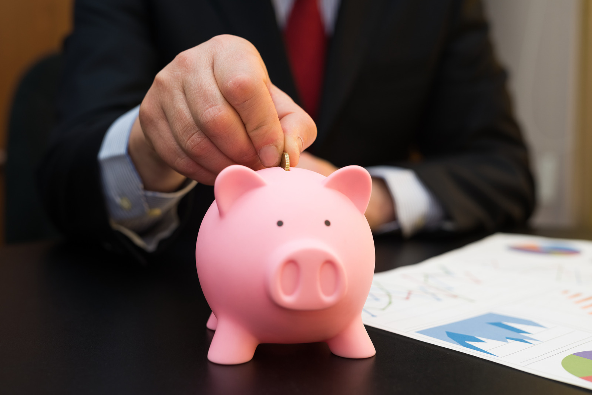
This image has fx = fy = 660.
the pink piggy bank camera range = 37.4 cm.
which farther the point at (233, 230) vs the point at (209, 134) = The point at (209, 134).
point-to-point distance the point at (233, 230)–the pink piggy bank at (286, 260) = 4.1 cm.
depth to the point at (289, 216) = 38.6 cm.
